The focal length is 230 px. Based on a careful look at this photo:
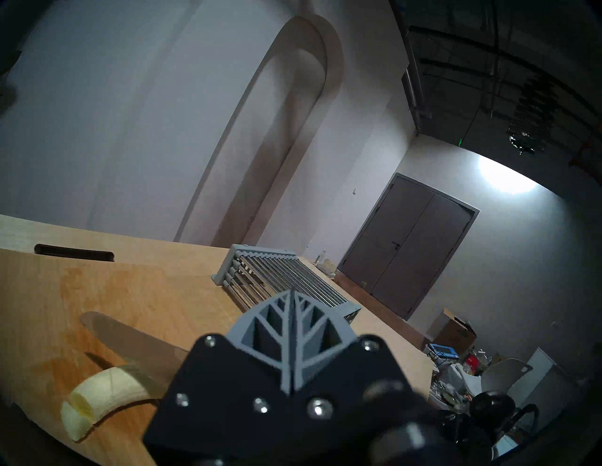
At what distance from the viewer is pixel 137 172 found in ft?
3.869

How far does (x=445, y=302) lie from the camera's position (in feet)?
11.417

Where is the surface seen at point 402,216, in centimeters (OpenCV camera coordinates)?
(194.7, -27.5, 405.6)

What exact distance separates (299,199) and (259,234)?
528mm

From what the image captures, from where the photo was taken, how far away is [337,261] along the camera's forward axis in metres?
4.458

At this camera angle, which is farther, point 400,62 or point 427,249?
point 427,249

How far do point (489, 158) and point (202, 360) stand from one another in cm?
530.2

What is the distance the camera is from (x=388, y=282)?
398.6 cm

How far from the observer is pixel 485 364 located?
2433 mm

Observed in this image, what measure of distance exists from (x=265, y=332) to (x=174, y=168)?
1.482 metres

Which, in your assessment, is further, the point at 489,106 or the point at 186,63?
the point at 489,106

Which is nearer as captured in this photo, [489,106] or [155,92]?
[155,92]

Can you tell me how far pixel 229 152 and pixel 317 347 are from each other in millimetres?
1836

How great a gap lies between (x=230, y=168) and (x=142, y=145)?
2.437 feet

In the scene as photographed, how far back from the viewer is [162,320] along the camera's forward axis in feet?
0.907

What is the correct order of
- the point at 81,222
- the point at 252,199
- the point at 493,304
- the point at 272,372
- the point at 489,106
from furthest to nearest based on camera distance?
the point at 489,106
the point at 493,304
the point at 252,199
the point at 81,222
the point at 272,372

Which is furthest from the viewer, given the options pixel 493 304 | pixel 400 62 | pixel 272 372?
pixel 493 304

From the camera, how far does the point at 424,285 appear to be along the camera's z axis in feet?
11.998

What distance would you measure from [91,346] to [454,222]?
442.3 cm

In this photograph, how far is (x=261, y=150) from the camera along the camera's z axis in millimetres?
1924

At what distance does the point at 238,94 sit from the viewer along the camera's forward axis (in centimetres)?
135.1

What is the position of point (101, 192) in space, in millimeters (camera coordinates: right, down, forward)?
(-1045, -211, 1098)

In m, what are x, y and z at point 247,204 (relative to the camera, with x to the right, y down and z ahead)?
(-0.443, -0.254, 2.111)
